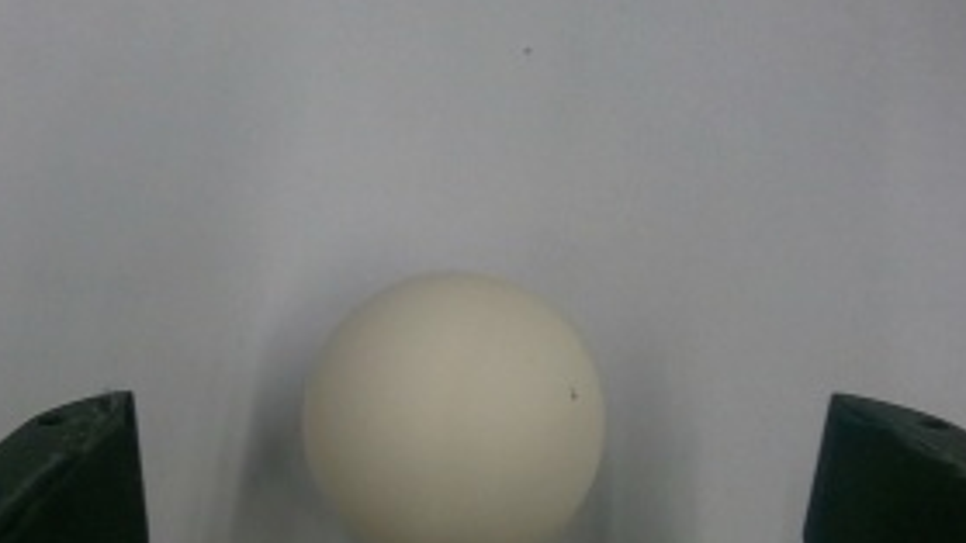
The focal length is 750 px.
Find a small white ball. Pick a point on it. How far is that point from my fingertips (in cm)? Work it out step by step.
Where the fingertips would meet: pixel (472, 427), depth ≈ 11.4 cm
Small white ball: pixel (455, 423), depth ≈ 8.7 cm
Ahead = object depth − fingertip depth = 8.7 − 11.4 = -2.7 cm
Right of the fingertips ≈ -0.4 cm
Down from the fingertips ≈ -0.2 cm
Straight-line distance = √(ahead² + right² + down²) = √((-2.7)² + (-0.4)² + (-0.2)²) = 2.7 cm
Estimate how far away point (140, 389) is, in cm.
12.7
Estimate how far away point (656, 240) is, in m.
0.135
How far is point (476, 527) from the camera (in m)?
0.091
